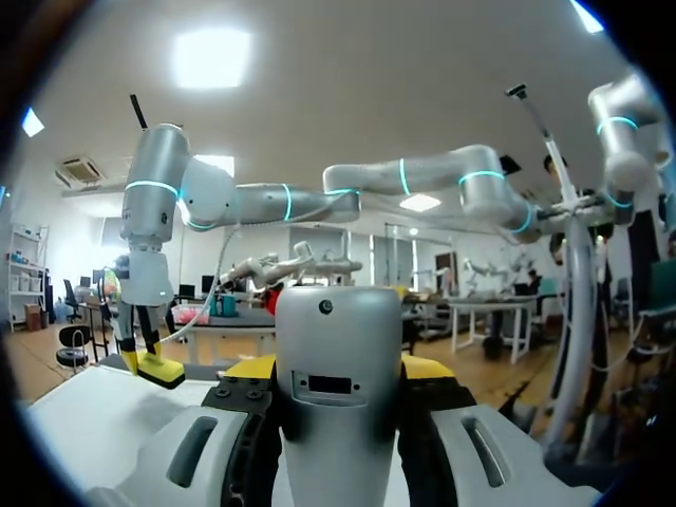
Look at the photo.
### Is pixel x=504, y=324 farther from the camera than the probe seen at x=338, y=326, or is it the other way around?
pixel x=504, y=324

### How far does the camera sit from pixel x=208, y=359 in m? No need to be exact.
roughly 2.1 meters

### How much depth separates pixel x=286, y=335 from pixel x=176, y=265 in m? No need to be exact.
roughly 3.5 meters

